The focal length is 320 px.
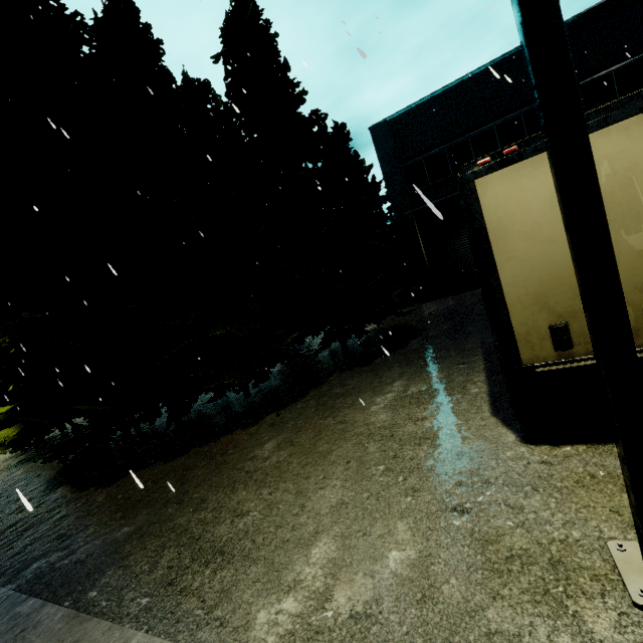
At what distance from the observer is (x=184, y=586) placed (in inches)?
149

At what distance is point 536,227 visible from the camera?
3.50 metres

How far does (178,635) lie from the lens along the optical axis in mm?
3193

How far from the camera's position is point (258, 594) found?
336 cm

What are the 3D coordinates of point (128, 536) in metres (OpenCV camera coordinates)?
(-3.11, 3.45, 5.17)

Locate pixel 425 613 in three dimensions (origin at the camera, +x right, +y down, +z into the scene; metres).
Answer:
(0.86, 2.43, 2.67)

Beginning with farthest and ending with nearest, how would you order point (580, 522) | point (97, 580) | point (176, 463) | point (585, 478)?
1. point (176, 463)
2. point (97, 580)
3. point (585, 478)
4. point (580, 522)

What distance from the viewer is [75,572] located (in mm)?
4695

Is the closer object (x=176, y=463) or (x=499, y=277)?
(x=499, y=277)

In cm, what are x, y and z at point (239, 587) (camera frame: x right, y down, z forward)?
(-90, 291, 352)

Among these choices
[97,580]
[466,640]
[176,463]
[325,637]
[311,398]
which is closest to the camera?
[466,640]

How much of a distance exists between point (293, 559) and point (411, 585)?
138 centimetres

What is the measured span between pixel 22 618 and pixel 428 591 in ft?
15.9

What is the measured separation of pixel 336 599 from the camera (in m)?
3.04

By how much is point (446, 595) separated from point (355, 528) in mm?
1245

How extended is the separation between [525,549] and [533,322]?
7.52 feet

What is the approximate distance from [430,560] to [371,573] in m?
0.60

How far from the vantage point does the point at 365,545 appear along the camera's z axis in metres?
3.53

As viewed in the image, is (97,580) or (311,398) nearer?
(97,580)

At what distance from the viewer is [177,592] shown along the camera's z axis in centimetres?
373

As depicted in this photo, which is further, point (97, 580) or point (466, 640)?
point (97, 580)

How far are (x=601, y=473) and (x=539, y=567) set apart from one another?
1.40 meters

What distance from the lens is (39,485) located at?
8969 millimetres
